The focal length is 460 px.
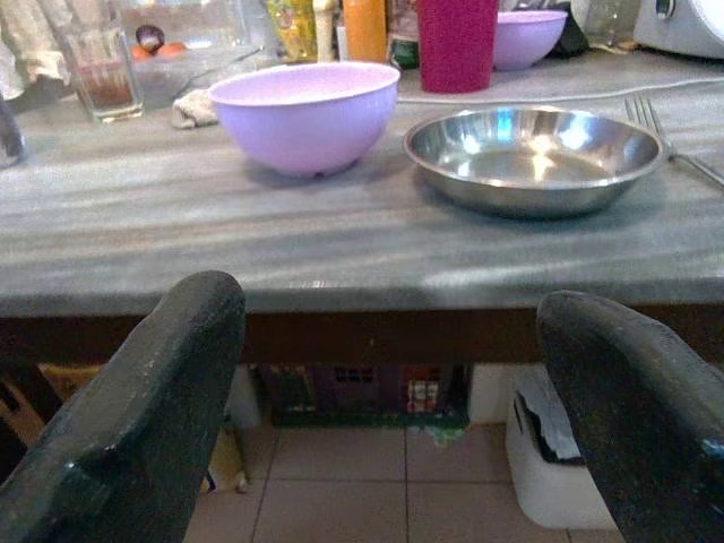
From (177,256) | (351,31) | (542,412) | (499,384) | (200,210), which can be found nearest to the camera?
(177,256)

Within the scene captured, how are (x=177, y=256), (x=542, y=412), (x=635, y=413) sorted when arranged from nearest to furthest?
(x=635, y=413)
(x=177, y=256)
(x=542, y=412)

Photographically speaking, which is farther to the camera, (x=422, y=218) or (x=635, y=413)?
(x=422, y=218)

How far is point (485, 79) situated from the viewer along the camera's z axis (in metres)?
0.54

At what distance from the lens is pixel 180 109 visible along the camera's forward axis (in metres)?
0.49

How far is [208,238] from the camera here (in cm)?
27.9

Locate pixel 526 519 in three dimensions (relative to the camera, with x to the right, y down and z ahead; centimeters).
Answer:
(29.0, 45.5, 82.6)

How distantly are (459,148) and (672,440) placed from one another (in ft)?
0.99

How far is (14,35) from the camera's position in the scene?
76.7 cm

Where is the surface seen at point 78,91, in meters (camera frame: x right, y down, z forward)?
(-0.340, -0.210, 0.537)

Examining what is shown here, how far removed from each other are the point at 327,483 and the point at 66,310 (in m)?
0.78

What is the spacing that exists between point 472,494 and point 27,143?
2.906ft

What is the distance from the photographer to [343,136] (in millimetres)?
313

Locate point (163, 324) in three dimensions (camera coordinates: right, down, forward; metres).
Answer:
(-0.033, 0.009, 0.074)

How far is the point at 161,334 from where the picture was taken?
7.1 cm

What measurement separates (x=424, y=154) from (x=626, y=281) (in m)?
0.16

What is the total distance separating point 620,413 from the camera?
0.236 feet

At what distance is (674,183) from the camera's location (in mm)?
293

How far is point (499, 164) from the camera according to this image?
0.33m

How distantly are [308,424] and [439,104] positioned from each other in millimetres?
759

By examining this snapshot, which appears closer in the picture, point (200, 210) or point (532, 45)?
point (200, 210)

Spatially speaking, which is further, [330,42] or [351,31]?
[330,42]
